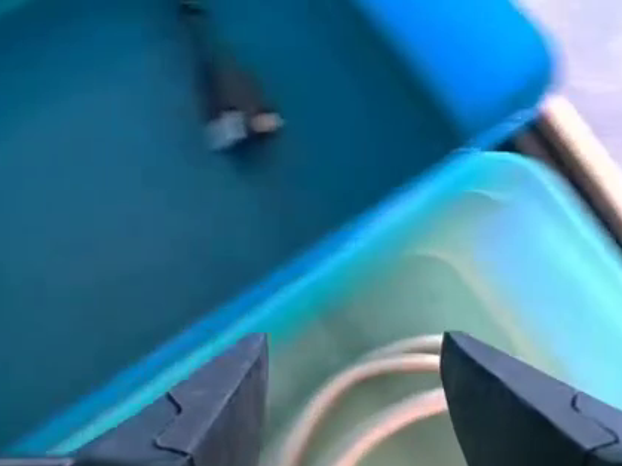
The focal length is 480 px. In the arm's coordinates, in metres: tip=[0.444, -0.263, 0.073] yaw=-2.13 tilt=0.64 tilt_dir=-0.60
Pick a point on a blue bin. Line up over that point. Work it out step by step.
Blue bin: pixel (11, 223)
Going straight down, the gripper lands at: (343, 369)
Error right in the picture ≈ -0.129 m
Error up in the picture ≈ 0.056 m
Picture right, in the arm's axes = (cos(yaw), sin(yaw)) = (cos(-2.13), sin(-2.13)) = (-0.531, -0.848)
Picture up, in the arm's axes = (-sin(yaw), cos(yaw)) = (0.848, -0.531)
Move = error right * picture right + error up * picture up = -0.129 * (-0.531, -0.848) + 0.056 * (0.848, -0.531) = (0.116, 0.080) m
Target = tip + move = (0.444, -0.263) + (0.116, 0.080) = (0.560, -0.183) m
Distance to move = sqrt(0.116^2 + 0.080^2) = 0.141 m
Lined up before moving (within 0.02 m)? 0.141 >= 0.02, so no
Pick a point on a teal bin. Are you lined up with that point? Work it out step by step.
Teal bin: pixel (560, 296)
Going straight down, the gripper lands at: (343, 369)
Error right in the picture ≈ 0.065 m
Error up in the picture ≈ 0.020 m
Picture right, in the arm's axes = (cos(yaw), sin(yaw)) = (cos(-2.13), sin(-2.13)) = (-0.531, -0.848)
Picture up, in the arm's axes = (-sin(yaw), cos(yaw)) = (0.848, -0.531)
Move = error right * picture right + error up * picture up = 0.065 * (-0.531, -0.848) + 0.020 * (0.848, -0.531) = (-0.018, -0.066) m
Target = tip + move = (0.444, -0.263) + (-0.018, -0.066) = (0.426, -0.329) m
Distance to move = sqrt((-0.018)^2 + (-0.066)^2) = 0.068 m
Lined up (within 0.02 m)? 0.068 >= 0.02, so no
